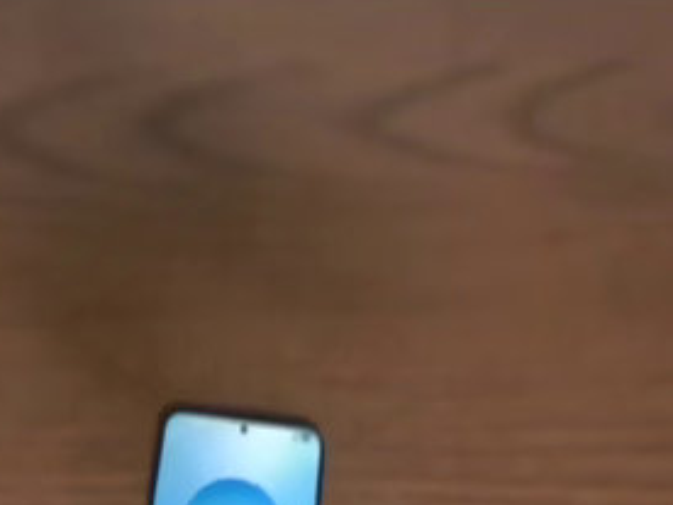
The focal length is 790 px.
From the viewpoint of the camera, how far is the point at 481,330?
16.40 inches

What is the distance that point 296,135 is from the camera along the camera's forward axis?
0.443 m

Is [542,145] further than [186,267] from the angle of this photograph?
Yes

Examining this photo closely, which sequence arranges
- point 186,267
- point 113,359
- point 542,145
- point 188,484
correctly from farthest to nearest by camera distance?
point 542,145 → point 186,267 → point 113,359 → point 188,484

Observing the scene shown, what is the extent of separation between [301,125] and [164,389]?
16.7 centimetres

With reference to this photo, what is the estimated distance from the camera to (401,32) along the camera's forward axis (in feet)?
1.593

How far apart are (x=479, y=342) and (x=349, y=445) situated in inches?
3.44

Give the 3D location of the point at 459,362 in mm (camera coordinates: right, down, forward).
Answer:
(60, 56, 407)

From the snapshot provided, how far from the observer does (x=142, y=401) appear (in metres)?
0.365

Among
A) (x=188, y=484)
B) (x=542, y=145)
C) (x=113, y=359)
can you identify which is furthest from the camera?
(x=542, y=145)

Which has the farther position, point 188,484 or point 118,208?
point 118,208

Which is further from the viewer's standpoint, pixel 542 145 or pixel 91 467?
pixel 542 145

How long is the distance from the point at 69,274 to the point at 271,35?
0.608ft

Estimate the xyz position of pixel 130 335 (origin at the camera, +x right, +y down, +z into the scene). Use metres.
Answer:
(-0.101, 0.041, 0.377)

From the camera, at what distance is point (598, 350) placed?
425 millimetres

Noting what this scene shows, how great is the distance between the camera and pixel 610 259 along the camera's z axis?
450 millimetres

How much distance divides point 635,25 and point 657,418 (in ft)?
0.807

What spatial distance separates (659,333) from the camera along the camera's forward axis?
0.437 metres

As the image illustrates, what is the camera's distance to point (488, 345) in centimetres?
41.4

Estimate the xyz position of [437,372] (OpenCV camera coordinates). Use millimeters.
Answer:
(49, 60, 402)

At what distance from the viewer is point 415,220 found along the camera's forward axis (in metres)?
0.436

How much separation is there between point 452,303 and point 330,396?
8.3 cm

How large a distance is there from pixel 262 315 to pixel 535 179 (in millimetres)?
175
